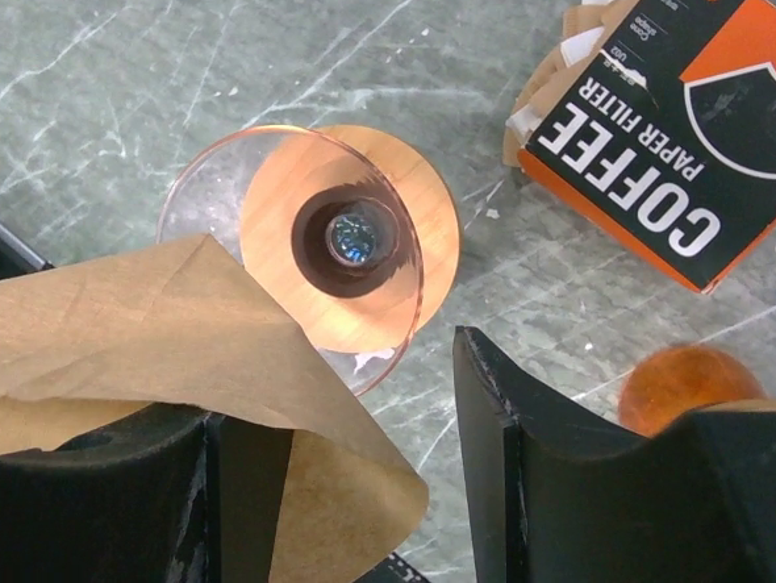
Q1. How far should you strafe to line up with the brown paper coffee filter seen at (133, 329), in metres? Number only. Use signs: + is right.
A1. -0.048

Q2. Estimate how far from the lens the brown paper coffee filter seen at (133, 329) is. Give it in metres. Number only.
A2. 0.115

